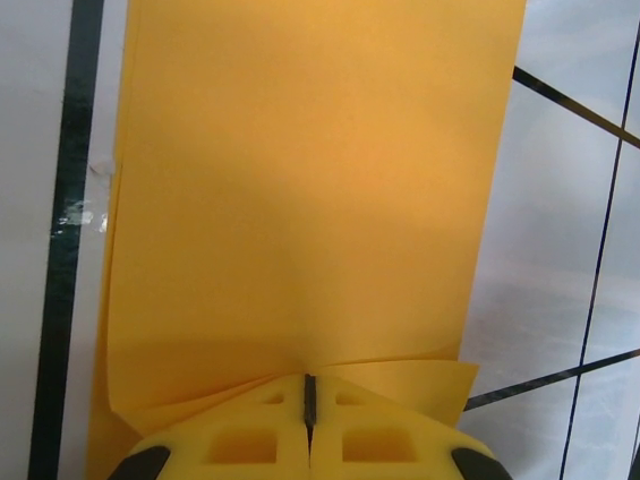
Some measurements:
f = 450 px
Comparing point (x=375, y=431) and point (x=343, y=369), the more distant object is point (x=343, y=369).
Point (x=193, y=427) appears at a camera distance of 69 millimetres.
The scene depth at point (x=350, y=219) is 98 millimetres.
The camera sees point (x=92, y=186) at a depth of 64 millimetres.
Comparing how far point (x=361, y=179) and point (x=184, y=151) are from the camera, the nearer is point (x=184, y=151).
The segment joining point (x=184, y=151) and point (x=375, y=431) has a length of 54 millimetres.
The 3D distance between point (x=92, y=186) and point (x=350, y=219) comes to 52 millimetres.
Taking depth into account, point (x=193, y=427) and point (x=343, y=369) are 42 millimetres apart.
